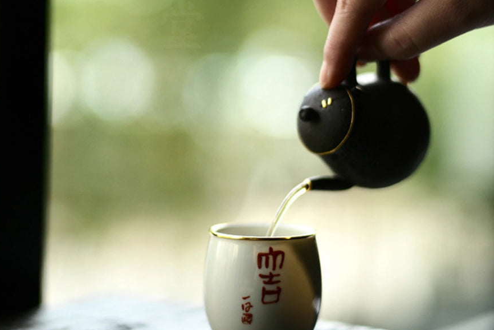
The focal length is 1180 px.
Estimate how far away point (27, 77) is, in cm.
70.4
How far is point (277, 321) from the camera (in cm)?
55.5
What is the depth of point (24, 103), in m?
0.703
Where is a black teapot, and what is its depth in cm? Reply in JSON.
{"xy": [365, 129], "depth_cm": 56.5}
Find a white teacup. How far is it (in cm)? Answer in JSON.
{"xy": [261, 288], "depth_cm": 55.5}
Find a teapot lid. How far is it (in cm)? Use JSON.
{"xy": [326, 119], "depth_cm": 56.9}
